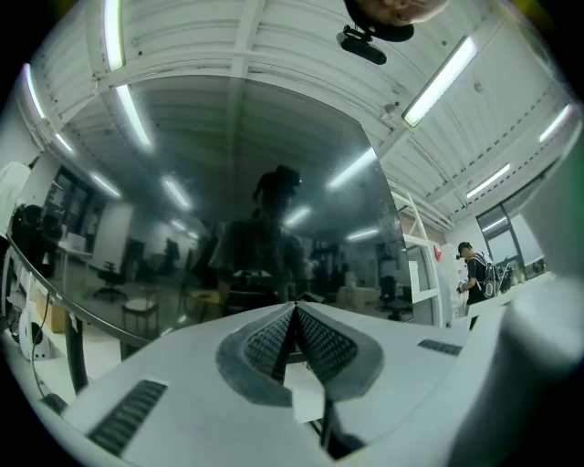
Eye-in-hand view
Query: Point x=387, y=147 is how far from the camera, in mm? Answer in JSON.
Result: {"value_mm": 1402}
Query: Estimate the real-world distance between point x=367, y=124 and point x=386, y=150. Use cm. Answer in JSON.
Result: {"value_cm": 41.2}
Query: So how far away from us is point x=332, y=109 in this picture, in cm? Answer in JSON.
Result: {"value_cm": 37.1}
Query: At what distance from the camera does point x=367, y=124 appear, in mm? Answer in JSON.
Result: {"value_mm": 1303}
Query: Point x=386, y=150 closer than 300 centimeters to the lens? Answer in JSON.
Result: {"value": true}
